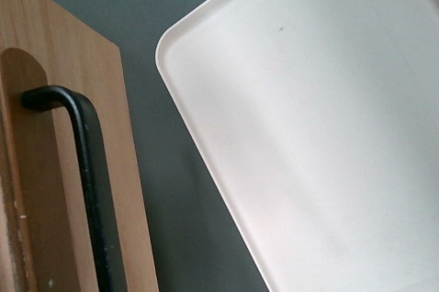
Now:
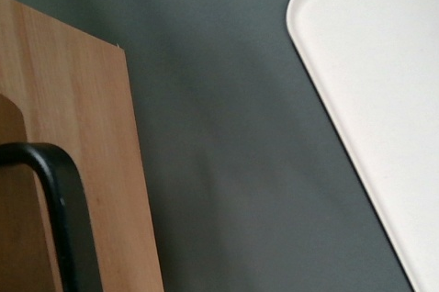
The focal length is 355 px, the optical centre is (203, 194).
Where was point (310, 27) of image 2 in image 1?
[174, 63]
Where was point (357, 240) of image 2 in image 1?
[220, 234]
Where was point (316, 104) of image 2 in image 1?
[181, 124]
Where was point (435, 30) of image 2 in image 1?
[260, 65]
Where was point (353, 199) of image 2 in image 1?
[214, 200]
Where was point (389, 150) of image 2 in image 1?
[237, 158]
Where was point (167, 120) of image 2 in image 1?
hidden
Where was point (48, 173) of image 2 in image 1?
moved
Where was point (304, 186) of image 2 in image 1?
[177, 192]
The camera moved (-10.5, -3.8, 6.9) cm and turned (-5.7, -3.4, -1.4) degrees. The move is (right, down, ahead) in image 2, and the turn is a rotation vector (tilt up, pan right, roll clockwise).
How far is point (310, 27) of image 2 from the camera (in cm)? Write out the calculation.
Same point in image 1: (174, 63)
Lens distortion: small
Without the rotation = (174, 63) rotated by (5.7, 3.4, 1.4) degrees = (198, 21)
Parallax in x = 198 - 310 = -112 px
Pixels from centre = 198 - 203 = -5 px
Depth = (focal length × move right - pixels from centre × move ahead) / parallax = (355 × (-10.5) - (-5) × 6.9) / (-112) = (-3727.5 - (-34.5)) / (-112) = -3693 / (-112) = 33.0 cm
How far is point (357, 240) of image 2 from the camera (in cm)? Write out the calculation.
Same point in image 1: (220, 234)
Lens distortion: small
Without the rotation = (220, 234) rotated by (5.7, 3.4, 1.4) degrees = (240, 199)
Parallax in x = 240 - 357 = -117 px
Pixels from centre = 240 - 203 = 37 px
Depth = (focal length × move right - pixels from centre × move ahead) / parallax = (355 × (-10.5) - 37 × 6.9) / (-117) = (-3727.5 - 255.3) / (-117) = -3982.8 / (-117) = 34.0 cm
